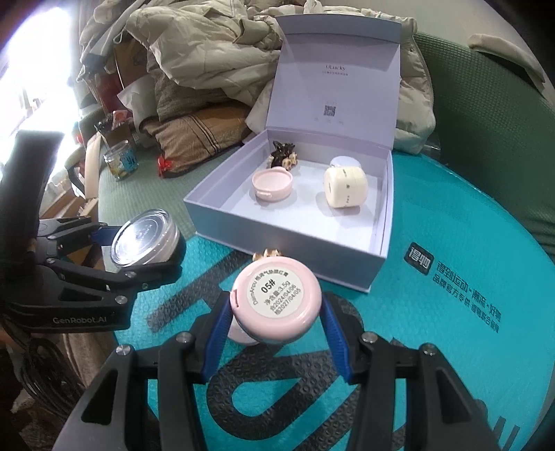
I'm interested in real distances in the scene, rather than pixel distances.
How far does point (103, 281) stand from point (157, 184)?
1.110 ft

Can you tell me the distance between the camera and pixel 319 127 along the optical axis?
311 millimetres

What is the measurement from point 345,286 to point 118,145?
0.592 meters

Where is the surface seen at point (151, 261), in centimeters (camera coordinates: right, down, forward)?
(-9.4, 1.6, 14.1)

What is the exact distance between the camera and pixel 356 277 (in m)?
0.193

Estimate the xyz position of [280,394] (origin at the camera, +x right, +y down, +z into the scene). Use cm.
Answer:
(0.4, 13.3, 14.9)

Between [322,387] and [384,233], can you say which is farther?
[384,233]

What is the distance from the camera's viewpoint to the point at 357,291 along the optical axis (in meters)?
0.205

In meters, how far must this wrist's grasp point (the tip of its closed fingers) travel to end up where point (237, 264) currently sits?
0.116

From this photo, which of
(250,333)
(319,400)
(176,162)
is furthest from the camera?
(176,162)

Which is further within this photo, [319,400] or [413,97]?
[413,97]

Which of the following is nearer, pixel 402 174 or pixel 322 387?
pixel 322 387

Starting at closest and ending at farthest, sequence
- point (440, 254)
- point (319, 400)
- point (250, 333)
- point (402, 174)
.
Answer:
1. point (250, 333)
2. point (319, 400)
3. point (440, 254)
4. point (402, 174)

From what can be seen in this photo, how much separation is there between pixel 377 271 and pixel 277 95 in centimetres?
33.4

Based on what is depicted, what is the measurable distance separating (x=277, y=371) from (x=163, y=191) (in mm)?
352

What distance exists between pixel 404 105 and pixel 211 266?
0.472 metres

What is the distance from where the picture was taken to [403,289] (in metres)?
0.199

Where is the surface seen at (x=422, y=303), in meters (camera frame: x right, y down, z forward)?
(0.160, 0.068, 0.185)

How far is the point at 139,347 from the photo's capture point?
17.3cm

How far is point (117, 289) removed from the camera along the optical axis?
104mm

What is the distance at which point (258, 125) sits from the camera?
365 millimetres

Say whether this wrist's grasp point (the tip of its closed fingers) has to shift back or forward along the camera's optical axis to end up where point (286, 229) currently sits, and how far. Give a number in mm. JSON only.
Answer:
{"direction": "forward", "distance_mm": 56}

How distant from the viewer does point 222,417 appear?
134 millimetres

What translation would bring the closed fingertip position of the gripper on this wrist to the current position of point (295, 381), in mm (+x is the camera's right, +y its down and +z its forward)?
(16, 87, 28)

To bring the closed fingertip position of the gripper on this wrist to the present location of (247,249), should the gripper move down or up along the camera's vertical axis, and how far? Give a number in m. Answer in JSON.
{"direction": "up", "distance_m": 0.025}

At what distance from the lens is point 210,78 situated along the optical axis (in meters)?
0.322

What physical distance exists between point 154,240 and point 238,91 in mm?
382
